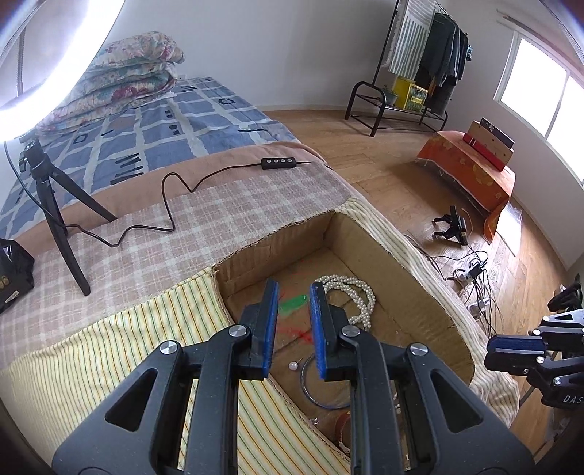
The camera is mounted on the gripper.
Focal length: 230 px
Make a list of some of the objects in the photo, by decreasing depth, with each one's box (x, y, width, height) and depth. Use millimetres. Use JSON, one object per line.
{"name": "yellow box", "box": [393, 77, 35, 35], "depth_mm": 1518}
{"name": "black inline remote control", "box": [261, 157, 36, 13], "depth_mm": 426}
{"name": "cardboard box", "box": [216, 212, 258, 228], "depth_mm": 269}
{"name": "white pearl necklace", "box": [316, 274, 60, 56], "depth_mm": 254}

